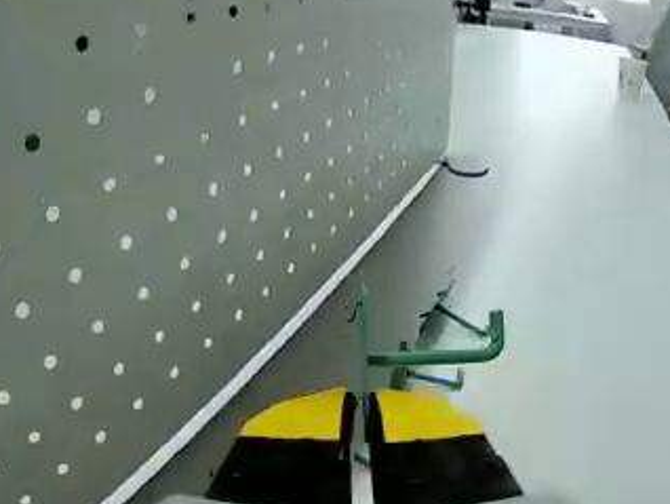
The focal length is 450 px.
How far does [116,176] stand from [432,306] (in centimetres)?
22.5

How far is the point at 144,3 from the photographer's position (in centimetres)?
13.3

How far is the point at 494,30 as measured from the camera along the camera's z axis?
1.60 meters

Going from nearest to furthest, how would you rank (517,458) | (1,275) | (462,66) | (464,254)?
1. (1,275)
2. (517,458)
3. (464,254)
4. (462,66)

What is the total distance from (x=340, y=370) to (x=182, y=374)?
101mm

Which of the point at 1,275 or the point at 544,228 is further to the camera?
the point at 544,228

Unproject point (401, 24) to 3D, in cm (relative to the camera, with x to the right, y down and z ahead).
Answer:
(5.3, -18.1, 32.2)

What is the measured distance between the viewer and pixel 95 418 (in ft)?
0.56

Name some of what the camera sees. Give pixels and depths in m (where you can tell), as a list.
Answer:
- white table [601,237]: 0.373 m
- green hook [416,346]
- grey perforated pegboard [74,68]: 0.121 m

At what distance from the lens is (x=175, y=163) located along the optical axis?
17.6cm

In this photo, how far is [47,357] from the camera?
0.466ft

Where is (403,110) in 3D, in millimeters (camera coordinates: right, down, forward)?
(60, -122, 372)

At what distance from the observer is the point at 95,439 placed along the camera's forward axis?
0.17 metres

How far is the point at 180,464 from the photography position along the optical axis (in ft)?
0.71

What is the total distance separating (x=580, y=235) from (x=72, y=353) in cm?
40.9

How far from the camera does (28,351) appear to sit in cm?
13.4

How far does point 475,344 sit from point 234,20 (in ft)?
0.79

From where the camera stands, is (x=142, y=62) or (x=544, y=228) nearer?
(x=142, y=62)
